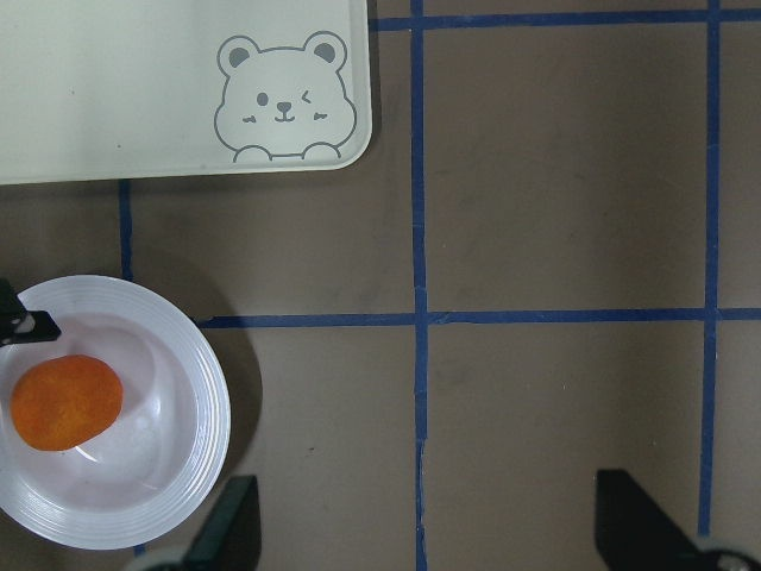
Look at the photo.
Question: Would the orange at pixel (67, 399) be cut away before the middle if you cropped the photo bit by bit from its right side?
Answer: no

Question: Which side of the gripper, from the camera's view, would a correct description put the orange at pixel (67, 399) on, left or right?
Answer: left

